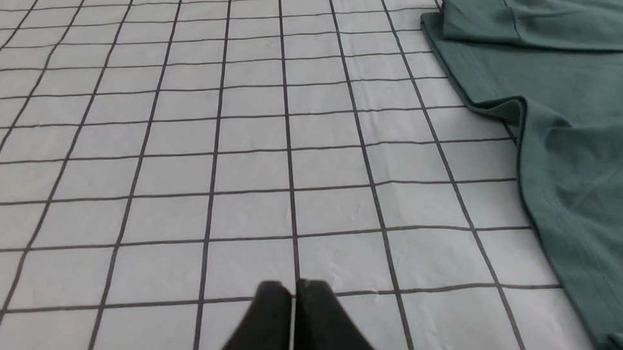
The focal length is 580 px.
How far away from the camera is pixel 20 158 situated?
359mm

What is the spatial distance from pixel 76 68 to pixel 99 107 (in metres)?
0.062

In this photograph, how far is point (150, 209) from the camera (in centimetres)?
32.8

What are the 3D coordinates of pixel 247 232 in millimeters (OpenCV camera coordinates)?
(-35, 32, 318)

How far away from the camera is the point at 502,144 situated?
38.6 cm

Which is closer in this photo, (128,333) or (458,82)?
(128,333)

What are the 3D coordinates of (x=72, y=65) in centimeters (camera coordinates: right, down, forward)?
(-18.7, -8.6, 44.8)

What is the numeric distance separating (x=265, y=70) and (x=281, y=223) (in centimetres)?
17.2

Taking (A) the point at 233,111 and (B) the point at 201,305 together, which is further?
(A) the point at 233,111

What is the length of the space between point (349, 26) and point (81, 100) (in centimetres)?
24.0

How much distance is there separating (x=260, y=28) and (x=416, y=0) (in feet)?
0.529

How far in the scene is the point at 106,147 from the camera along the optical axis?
37.1 cm

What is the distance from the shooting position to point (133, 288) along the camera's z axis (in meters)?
0.285

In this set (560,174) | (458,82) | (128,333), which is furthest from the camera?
(458,82)

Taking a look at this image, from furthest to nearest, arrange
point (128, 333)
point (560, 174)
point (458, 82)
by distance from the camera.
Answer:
point (458, 82) > point (560, 174) > point (128, 333)

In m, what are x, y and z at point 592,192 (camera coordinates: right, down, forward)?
(0.154, 0.010, 0.329)

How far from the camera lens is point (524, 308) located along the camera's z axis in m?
0.286

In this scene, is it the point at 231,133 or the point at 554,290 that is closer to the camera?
the point at 554,290

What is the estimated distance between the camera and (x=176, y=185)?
1.133 feet

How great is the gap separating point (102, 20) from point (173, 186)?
0.244 metres

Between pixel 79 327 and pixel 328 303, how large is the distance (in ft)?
0.672

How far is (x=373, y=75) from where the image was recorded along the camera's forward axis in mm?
454

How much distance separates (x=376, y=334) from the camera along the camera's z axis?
271 millimetres
